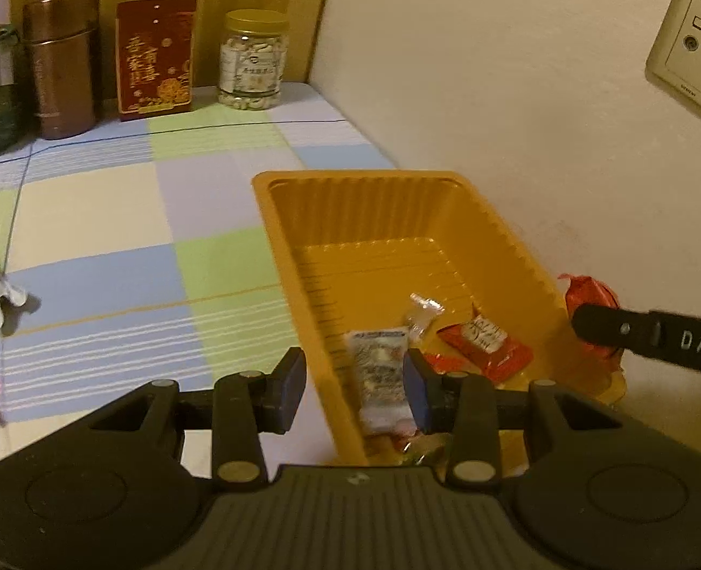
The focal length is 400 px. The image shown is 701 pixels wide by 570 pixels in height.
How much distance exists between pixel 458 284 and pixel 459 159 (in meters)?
0.142

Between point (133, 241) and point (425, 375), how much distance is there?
30.7 centimetres

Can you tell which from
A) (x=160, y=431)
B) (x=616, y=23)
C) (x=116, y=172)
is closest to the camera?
(x=160, y=431)

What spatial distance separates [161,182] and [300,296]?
25.3 cm

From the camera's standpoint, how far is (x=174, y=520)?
4.8cm

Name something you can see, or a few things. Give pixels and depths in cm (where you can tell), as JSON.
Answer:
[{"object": "red box", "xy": [154, 57], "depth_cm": 41.0}, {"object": "clear candy", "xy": [421, 314]}, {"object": "orange plastic tray", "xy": [394, 219], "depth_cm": 38.1}, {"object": "red packet", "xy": [491, 343], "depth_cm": 28.6}, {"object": "white snack packet", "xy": [381, 376], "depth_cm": 25.4}]

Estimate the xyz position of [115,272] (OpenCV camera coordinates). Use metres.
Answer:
(-0.196, -0.008, 0.295)

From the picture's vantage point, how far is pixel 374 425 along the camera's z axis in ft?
0.765

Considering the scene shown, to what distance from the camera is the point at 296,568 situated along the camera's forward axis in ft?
0.140

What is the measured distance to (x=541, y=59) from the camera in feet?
0.948

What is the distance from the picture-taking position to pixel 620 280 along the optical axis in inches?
11.11

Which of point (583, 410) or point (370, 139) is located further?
point (370, 139)

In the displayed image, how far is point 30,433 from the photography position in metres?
0.189

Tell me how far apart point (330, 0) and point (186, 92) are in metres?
0.283

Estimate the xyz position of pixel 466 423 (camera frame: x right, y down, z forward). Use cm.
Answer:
(2.4, 2.9, 7.9)

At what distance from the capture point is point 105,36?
1.283ft

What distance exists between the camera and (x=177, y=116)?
483 mm

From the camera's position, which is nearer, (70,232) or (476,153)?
(70,232)
